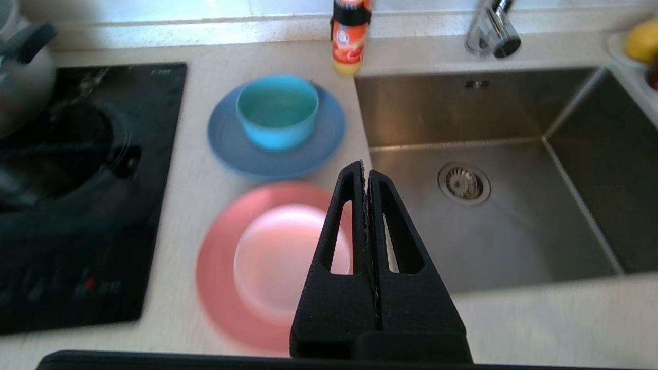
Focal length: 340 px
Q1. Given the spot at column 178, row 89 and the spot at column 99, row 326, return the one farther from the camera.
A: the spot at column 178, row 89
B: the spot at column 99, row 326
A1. A: the spot at column 178, row 89

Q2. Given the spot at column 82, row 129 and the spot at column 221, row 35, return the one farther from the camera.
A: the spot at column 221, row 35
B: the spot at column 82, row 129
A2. A: the spot at column 221, row 35

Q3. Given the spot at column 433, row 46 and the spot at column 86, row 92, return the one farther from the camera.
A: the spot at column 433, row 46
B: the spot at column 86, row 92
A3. A: the spot at column 433, row 46

